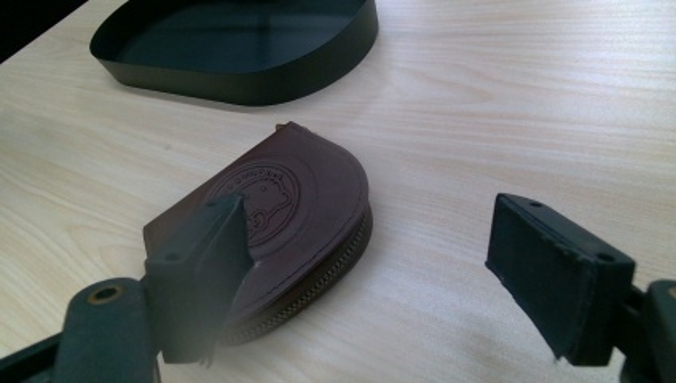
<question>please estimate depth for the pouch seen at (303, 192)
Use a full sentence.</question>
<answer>Along the camera's viewing axis, the pouch seen at (303, 192) is 0.162 m out.</answer>
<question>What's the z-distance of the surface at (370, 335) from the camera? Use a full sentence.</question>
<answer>In this image, the depth of the surface at (370, 335) is roughly 0.144 m.</answer>
